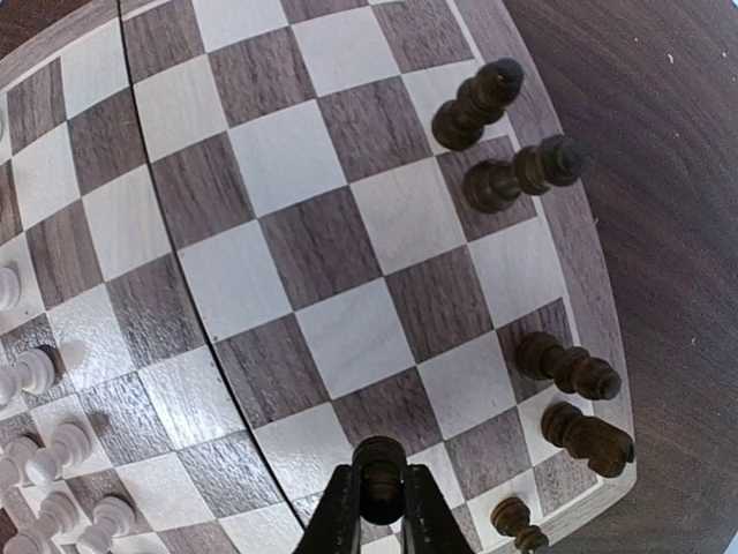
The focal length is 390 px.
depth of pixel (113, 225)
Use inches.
4.2 inches

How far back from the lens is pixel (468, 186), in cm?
12.1 centimetres

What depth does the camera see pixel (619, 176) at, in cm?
16.2 centimetres

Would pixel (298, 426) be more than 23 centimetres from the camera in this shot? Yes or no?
no

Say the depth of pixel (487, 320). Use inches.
5.0 inches

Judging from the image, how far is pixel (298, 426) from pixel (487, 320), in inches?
2.8 inches

